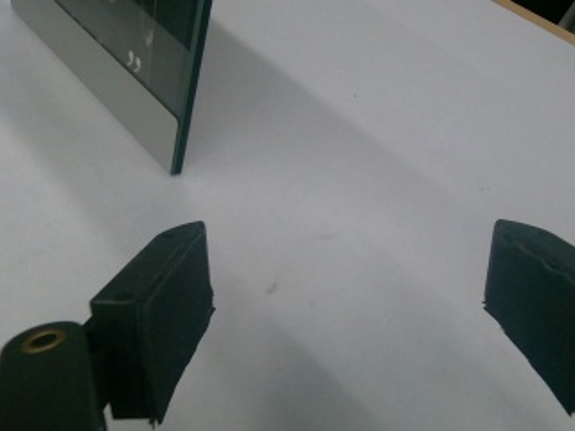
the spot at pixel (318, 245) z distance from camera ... 0.167 m
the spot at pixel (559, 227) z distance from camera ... 0.196 m
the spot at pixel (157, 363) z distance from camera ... 0.070 m
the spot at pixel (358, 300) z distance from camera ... 0.154 m
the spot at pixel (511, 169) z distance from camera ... 0.218 m
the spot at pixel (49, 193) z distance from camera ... 0.163 m
